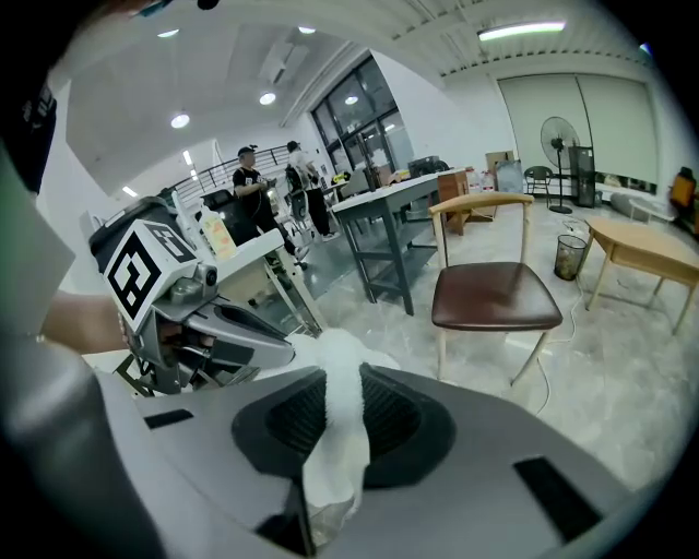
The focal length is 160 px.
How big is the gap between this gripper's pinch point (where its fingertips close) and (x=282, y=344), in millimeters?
66

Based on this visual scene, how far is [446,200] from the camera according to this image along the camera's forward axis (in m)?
1.66

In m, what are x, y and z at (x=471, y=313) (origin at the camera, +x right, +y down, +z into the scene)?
(0.351, 0.087, 0.406)

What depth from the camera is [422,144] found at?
3137 mm

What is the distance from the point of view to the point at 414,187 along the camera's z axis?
0.82 metres

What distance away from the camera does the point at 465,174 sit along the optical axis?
1.66 meters

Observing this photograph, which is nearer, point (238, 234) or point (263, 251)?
point (263, 251)

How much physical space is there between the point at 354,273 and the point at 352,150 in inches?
222.63

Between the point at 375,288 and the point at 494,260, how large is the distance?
1.12 meters

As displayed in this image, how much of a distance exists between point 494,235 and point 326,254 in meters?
1.99

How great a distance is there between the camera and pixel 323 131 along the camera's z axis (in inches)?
192.79

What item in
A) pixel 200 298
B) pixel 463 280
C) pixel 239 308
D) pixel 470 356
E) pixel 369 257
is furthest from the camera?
pixel 369 257

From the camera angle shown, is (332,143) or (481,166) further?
(332,143)

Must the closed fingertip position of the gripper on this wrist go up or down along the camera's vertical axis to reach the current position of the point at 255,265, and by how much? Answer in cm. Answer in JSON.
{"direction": "up", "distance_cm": 11.0}

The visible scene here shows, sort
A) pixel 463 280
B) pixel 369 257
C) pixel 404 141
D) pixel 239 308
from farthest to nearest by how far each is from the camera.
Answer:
pixel 404 141 → pixel 369 257 → pixel 463 280 → pixel 239 308

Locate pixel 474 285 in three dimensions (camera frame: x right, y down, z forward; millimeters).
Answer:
(432, 6, 488)

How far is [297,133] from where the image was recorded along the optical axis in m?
5.18

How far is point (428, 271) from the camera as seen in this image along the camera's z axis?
1.38 meters

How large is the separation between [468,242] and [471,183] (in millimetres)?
1992

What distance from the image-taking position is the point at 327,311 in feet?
3.78

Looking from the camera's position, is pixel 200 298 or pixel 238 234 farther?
pixel 238 234

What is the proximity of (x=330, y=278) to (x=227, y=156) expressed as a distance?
6.41 m

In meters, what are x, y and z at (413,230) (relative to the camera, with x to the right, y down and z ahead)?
(0.483, -0.394, 1.156)

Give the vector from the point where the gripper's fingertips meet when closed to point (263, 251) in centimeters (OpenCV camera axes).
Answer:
(-22.9, -14.2, 32.0)

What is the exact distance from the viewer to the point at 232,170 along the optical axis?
14.088ft

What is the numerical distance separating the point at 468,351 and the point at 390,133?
543.4 centimetres

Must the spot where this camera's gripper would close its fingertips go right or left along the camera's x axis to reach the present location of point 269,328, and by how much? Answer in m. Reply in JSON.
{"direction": "left", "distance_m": 0.079}
